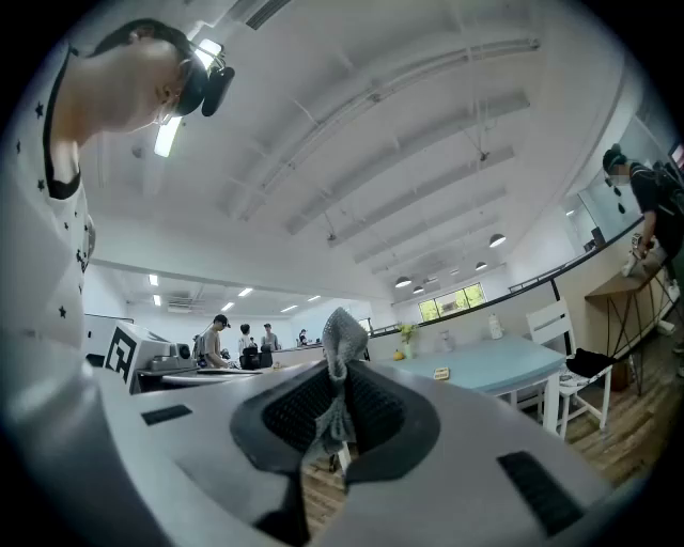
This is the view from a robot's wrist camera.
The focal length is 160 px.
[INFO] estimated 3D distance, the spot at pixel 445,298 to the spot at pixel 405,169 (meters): 4.44
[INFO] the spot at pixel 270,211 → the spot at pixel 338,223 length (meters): 1.68
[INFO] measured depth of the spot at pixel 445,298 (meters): 5.14
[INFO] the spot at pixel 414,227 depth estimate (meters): 4.78
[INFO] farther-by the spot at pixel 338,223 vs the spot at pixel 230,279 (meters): 1.72
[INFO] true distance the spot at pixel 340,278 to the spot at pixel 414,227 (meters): 2.87
